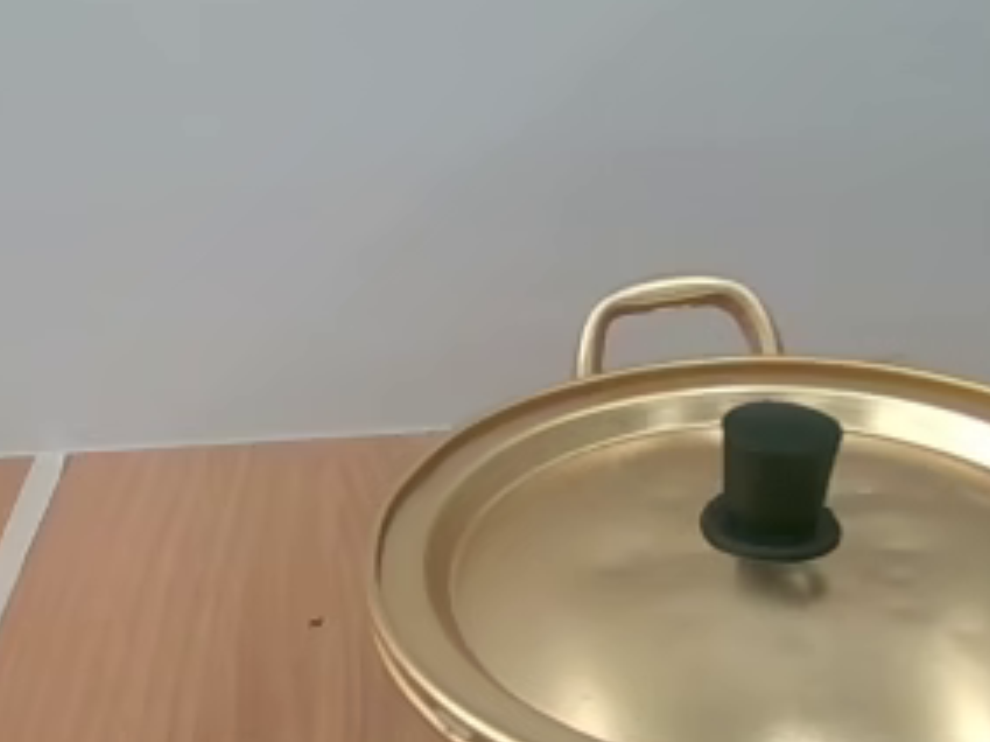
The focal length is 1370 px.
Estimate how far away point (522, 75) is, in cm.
43.3
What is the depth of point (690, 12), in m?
0.421
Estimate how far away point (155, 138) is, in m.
0.449
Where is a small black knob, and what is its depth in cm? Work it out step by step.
Position in the image: (781, 446)
Edge pixels: (766, 557), (785, 404)
Apparent size = √((785 − 766)² + (557 − 404)²) = 154 px
True size ≈ 3.1 cm
Depth = focal length × true size / apparent size = 1370 × 3.1 / 154 = 27.6 cm
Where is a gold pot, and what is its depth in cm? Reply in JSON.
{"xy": [806, 656], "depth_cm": 24.7}
